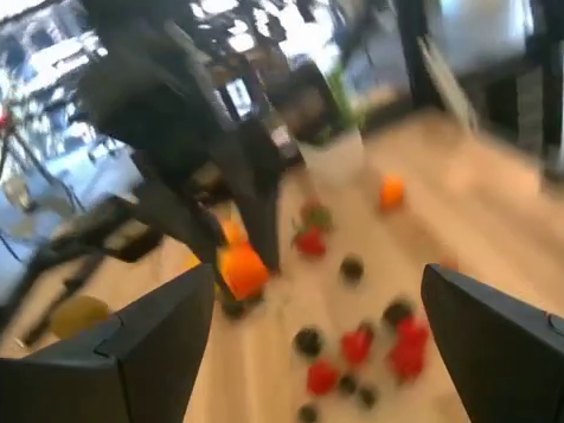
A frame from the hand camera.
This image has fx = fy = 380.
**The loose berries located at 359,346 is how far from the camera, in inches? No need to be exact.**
Depth: 12 inches.

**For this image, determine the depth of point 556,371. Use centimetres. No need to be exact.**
6 centimetres, roughly.

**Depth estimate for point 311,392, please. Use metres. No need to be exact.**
It's about 0.29 metres away.

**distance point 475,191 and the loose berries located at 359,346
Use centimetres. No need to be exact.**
My estimate is 24 centimetres.

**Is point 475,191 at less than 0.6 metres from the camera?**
Yes

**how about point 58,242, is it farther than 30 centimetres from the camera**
Yes

